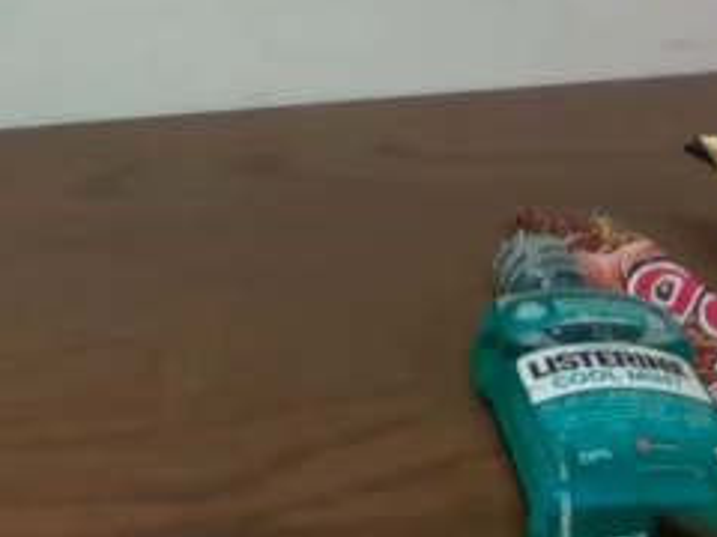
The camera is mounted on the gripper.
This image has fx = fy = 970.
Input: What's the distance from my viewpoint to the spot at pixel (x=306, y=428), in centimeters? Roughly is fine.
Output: 37 centimeters from the camera.
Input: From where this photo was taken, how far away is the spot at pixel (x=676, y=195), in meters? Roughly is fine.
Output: Roughly 0.55 meters.
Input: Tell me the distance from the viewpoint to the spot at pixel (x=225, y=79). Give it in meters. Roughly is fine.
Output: That's 0.61 meters.
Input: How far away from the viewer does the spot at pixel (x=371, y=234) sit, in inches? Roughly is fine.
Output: 19 inches, roughly.
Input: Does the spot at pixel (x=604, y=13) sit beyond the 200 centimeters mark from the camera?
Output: no
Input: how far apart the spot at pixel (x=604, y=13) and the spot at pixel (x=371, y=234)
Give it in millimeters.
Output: Straight line: 263 millimeters.
